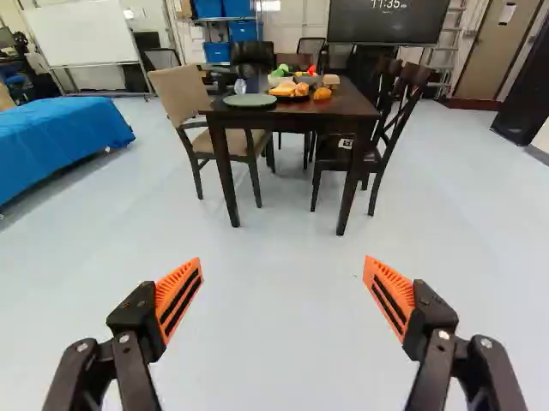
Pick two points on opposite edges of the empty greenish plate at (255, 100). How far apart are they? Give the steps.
True span ≈ 24.0 cm
Endpoints: (223, 100), (276, 100)
Span in the image = 276 − 223 = 53 px
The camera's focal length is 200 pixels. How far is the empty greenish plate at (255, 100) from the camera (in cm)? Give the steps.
Depth = focal length × true span / span in the image = 200 × 24.0 / 53 = 90.6 cm
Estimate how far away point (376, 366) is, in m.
0.759
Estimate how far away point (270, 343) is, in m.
0.820
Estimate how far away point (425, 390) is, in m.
0.080
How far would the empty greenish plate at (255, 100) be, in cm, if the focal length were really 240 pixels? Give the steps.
Depth = focal length × true span / span in the image = 240 × 24.0 / 53 = 108.7 cm
